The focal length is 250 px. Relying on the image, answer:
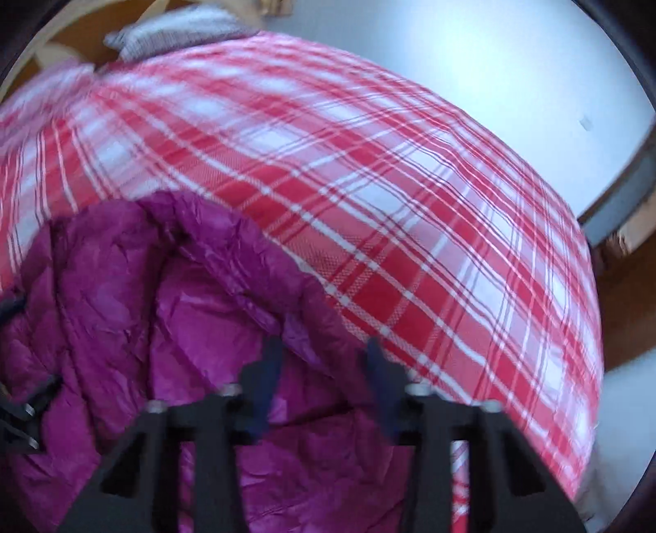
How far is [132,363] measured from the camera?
12.3 cm

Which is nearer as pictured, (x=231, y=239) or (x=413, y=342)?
(x=231, y=239)

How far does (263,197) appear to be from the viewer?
0.229 metres

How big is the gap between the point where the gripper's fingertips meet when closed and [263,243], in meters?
0.068

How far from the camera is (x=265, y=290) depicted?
5.91 inches

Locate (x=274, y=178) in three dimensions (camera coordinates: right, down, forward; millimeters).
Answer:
(-47, -106, 245)

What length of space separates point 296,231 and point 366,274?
0.231ft

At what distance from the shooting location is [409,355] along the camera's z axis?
7.25 inches

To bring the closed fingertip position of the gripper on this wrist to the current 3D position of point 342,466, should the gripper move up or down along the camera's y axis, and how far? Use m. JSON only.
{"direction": "down", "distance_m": 0.089}

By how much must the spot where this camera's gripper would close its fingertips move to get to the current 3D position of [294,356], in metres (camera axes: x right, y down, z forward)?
(-0.018, 0.014, 0.034)

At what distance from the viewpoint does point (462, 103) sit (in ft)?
2.840

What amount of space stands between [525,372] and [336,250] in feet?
0.821

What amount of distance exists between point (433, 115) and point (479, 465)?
26.84 inches

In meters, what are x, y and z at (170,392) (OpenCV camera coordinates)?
(-0.100, 0.076, 0.137)

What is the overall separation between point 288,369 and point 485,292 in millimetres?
220

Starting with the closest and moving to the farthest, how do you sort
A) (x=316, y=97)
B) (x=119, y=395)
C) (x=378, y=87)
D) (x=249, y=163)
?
(x=119, y=395)
(x=249, y=163)
(x=316, y=97)
(x=378, y=87)

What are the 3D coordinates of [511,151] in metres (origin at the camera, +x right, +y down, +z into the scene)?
(0.639, -0.428, 0.576)

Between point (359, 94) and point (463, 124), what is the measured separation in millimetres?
339

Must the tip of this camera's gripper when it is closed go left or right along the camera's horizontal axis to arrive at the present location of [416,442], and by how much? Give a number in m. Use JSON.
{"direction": "right", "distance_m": 0.028}

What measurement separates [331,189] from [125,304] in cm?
21.5

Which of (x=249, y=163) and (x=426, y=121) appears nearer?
(x=249, y=163)

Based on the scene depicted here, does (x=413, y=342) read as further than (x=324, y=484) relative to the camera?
Yes

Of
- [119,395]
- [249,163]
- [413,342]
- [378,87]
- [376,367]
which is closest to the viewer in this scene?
[376,367]

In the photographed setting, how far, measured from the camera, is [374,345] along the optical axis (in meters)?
0.107

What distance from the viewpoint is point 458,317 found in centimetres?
21.1

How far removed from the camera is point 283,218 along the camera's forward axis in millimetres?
220

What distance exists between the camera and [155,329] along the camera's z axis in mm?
148
